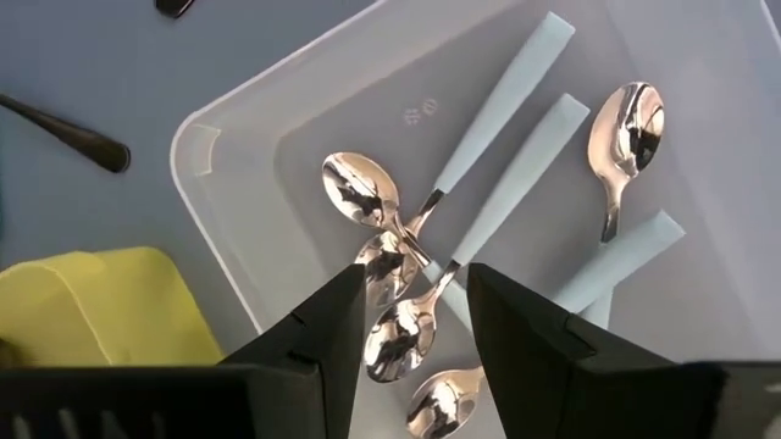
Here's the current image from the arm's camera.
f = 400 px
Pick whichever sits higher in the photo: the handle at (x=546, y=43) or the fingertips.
The handle at (x=546, y=43)
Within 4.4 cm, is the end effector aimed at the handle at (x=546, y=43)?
No
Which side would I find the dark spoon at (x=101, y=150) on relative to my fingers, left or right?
Left
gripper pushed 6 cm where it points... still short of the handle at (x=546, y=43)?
Yes
